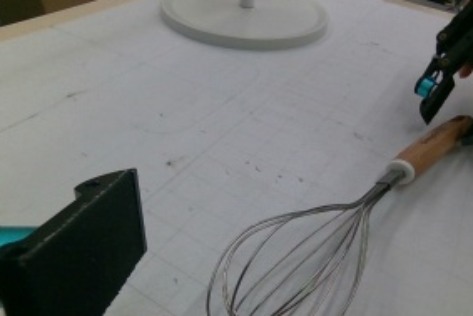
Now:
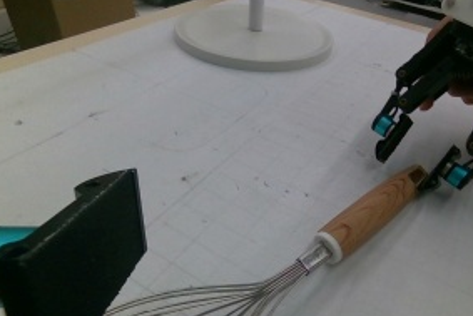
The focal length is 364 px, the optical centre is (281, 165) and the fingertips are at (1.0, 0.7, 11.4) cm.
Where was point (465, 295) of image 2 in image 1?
[470, 285]
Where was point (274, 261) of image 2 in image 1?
[265, 251]
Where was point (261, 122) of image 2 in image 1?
[253, 103]
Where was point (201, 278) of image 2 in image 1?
[187, 271]
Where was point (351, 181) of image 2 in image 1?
[349, 165]
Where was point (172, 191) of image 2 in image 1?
[157, 177]
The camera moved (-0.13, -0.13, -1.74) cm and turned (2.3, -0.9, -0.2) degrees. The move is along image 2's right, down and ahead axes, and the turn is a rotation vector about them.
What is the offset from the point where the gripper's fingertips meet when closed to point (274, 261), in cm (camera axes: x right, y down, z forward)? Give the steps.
In image 1: (265, 251)
Lens distortion: small
Without the rotation = (265, 251) rotated by (-2.3, 0.9, 0.2) degrees = (270, 266)
Disparity in y = 266 - 261 = 5 px, too small to triangulate
Depth by eye ~ 21.8 cm
Right of the camera = (x - centre x) * depth / focal length = (274 - 281) * 21.8 / 364 = -0.4 cm
Down from the camera = (y - centre y) * depth / focal length = (261 - 165) * 21.8 / 364 = 5.7 cm
Offset = (right, down, depth) - fingertips = (-0.4, 5.7, 21.8) - (1.0, 0.7, 11.4) = (-1.4, 5.0, 10.4) cm
Is that point where the fingertips would close? no
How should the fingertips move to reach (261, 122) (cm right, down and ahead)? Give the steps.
In image 1: (253, 103)
Lens distortion: small
Without the rotation = (253, 103) rotated by (-2.3, 0.9, 0.2) degrees = (259, 118)
Disparity in y = 118 - 122 = -4 px, too small to triangulate
Depth by eye ~ 33.3 cm
Right of the camera = (x - centre x) * depth / focal length = (261 - 281) * 33.3 / 364 = -1.8 cm
Down from the camera = (y - centre y) * depth / focal length = (122 - 165) * 33.3 / 364 = -3.9 cm
Offset = (right, down, depth) - fingertips = (-1.8, -3.9, 33.3) - (1.0, 0.7, 11.4) = (-2.8, -4.6, 21.9) cm
Is that point where the fingertips would close? no
